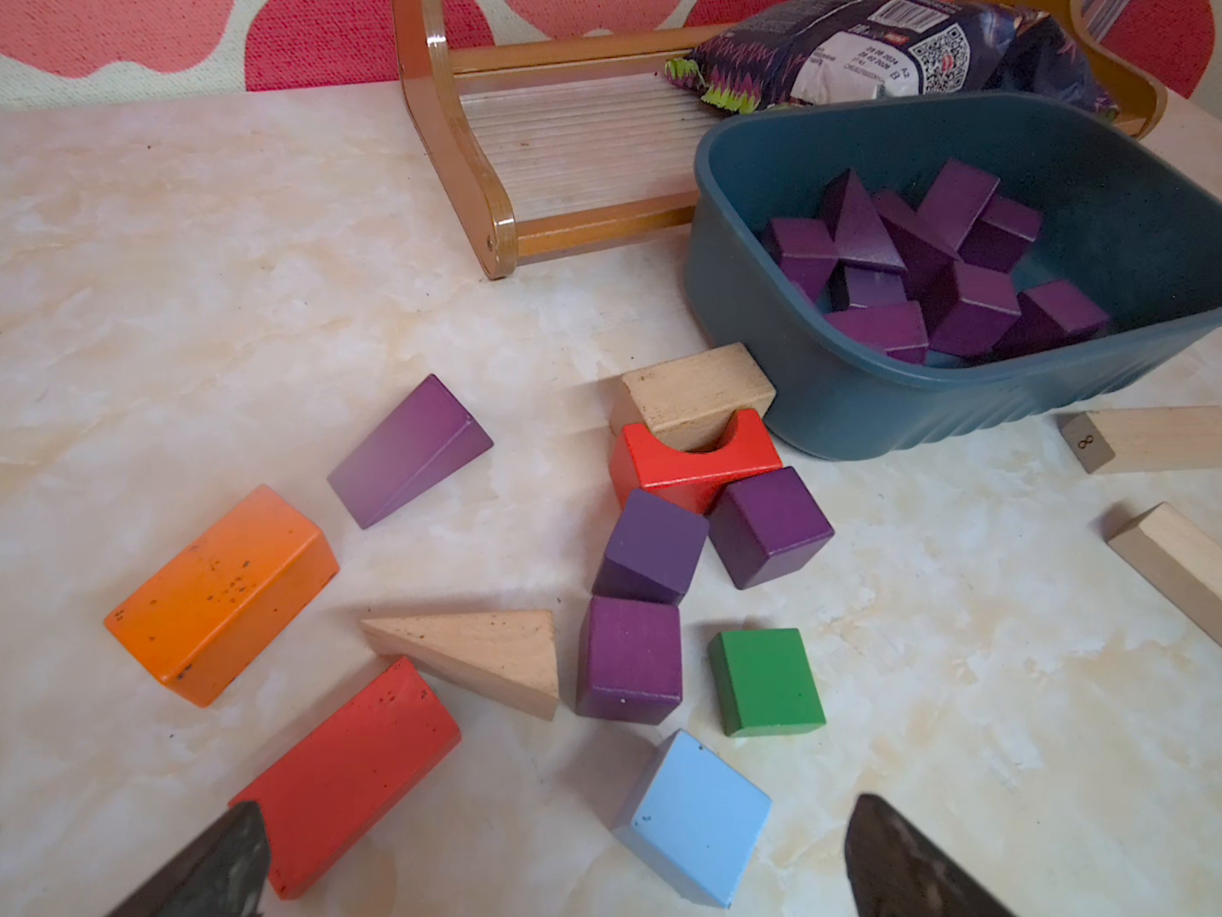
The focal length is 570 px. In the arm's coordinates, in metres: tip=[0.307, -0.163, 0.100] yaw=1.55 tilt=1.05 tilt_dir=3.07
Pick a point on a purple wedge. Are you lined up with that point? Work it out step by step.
Purple wedge: pixel (408, 453)
Spot straight below the gripper: (524, 855)
Offset right in the picture ≈ -0.048 m
Offset up in the picture ≈ 0.126 m
Picture right, in the arm's axes = (cos(yaw), sin(yaw)) = (cos(1.55), sin(1.55)) = (0.021, 1.000)
Picture up, in the arm's axes = (-sin(yaw), cos(yaw)) = (-1.000, 0.021)
Move = offset right × picture right + offset up × picture up = -0.048 × (0.021, 1.000) + 0.126 × (-1.000, 0.021) = (-0.127, -0.045) m
New position = tip + move = (0.307, -0.163) + (-0.127, -0.045) = (0.180, -0.208) m
Distance to move = √((-0.127)² + (-0.045)²) = 0.135 m
Lined up (within 0.02 m)? 0.135 ≥ 0.02, so no
